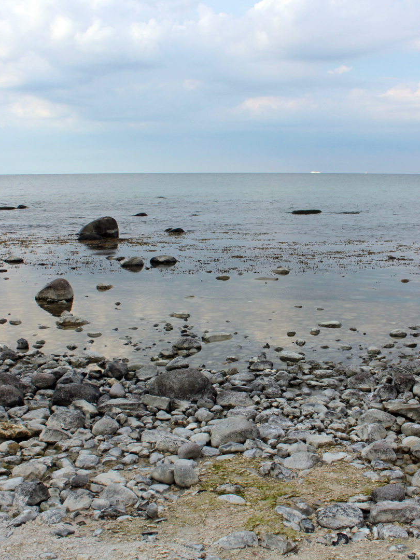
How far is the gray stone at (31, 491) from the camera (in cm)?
518.4
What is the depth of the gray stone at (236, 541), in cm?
452.3
